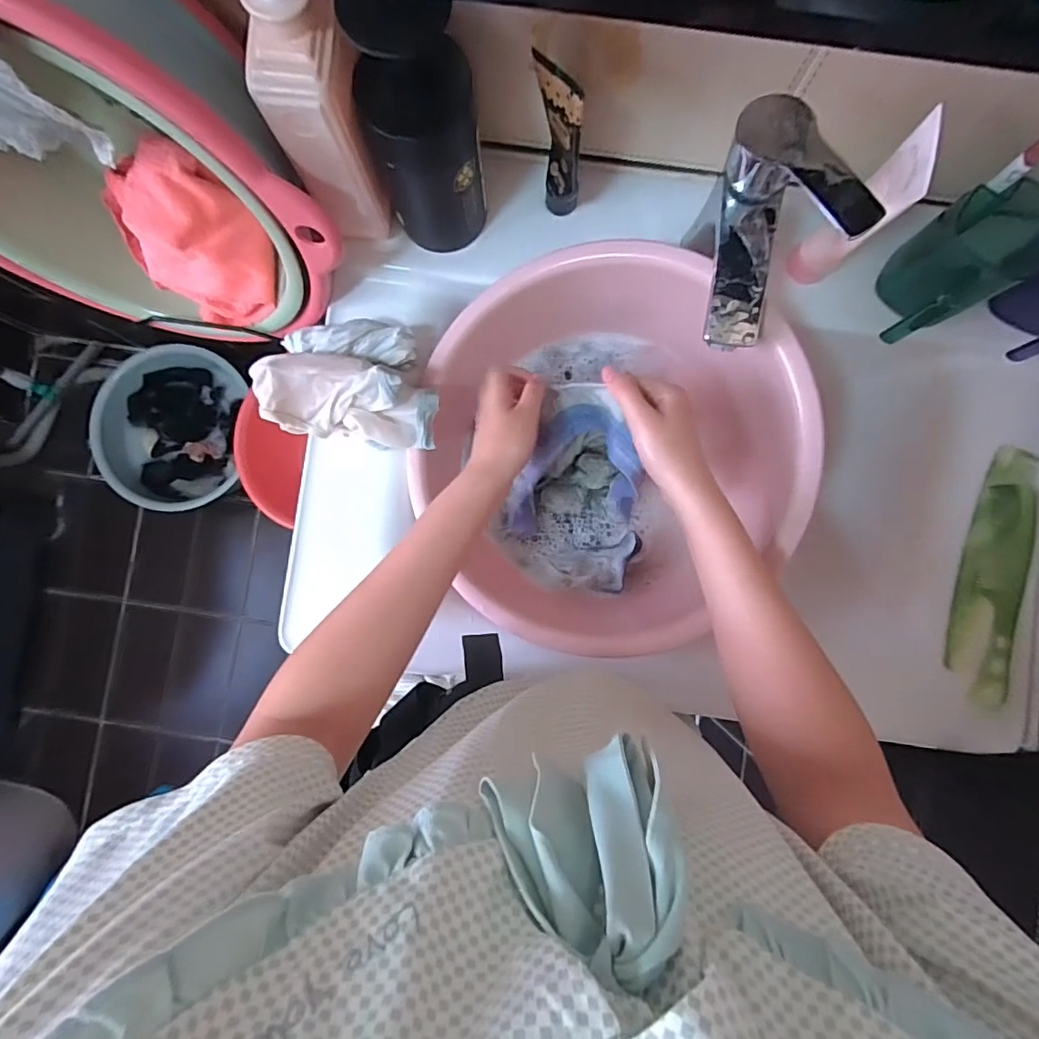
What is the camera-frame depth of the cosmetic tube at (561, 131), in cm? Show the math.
Opposite edges: (546, 56), (561, 216)
Real span parallel to the image plane ≈ 12.9 cm
Apparent span = √((561 - 546)² + (216 - 56)²) = 161 px
Focal length ≈ 530 px
Distance = focal length × real span / apparent span = 530 × 12.9 / 161 = 42.5 cm
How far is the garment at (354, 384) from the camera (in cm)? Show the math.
Opposite edges: (253, 393), (436, 394)
Real span parallel to the image plane ≈ 16.3 cm
Apparent span = √((436 - 253)² + (394 - 393)²) = 183 px
Distance = focal length × real span / apparent span = 530 × 16.3 / 183 = 47.2 cm
